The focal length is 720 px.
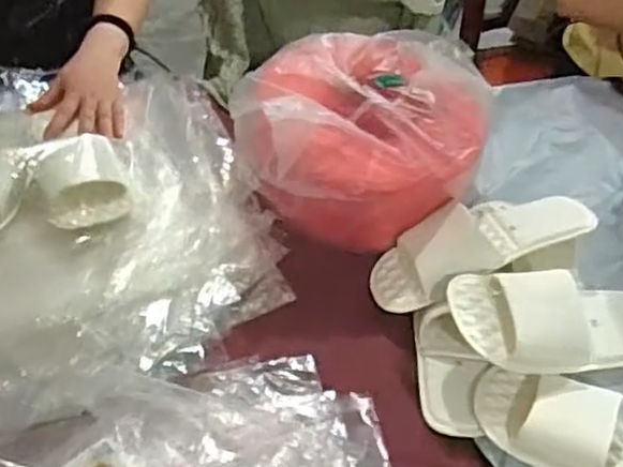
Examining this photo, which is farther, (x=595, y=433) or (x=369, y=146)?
(x=369, y=146)

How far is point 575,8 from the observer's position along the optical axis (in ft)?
3.454

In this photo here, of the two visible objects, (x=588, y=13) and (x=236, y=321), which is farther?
(x=588, y=13)

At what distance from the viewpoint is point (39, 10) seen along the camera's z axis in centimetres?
105.4

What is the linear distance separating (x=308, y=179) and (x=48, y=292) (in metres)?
0.296

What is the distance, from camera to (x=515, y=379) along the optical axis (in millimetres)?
757

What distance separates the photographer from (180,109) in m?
0.941

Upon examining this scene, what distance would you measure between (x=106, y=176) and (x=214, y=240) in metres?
0.153

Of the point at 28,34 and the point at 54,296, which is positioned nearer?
the point at 54,296

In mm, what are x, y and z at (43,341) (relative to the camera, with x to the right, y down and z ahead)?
(-265, 107, 731)

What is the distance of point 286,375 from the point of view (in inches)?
29.93

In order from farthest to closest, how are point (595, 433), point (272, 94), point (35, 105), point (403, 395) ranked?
point (35, 105), point (272, 94), point (403, 395), point (595, 433)

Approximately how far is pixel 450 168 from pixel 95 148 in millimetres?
409

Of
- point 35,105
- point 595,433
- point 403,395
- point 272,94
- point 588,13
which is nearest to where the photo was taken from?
point 595,433

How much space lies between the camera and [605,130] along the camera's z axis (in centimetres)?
98.8

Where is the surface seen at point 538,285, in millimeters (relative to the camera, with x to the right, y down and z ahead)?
(236, 54, 742)

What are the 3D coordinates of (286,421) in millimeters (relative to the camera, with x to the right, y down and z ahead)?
(-23, 177, 684)

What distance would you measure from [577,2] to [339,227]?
0.531m

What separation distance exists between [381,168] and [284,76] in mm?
160

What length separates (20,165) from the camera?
811 mm

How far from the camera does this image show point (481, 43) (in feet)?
4.819

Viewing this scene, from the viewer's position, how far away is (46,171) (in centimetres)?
82.2

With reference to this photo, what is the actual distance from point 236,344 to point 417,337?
7.78 inches
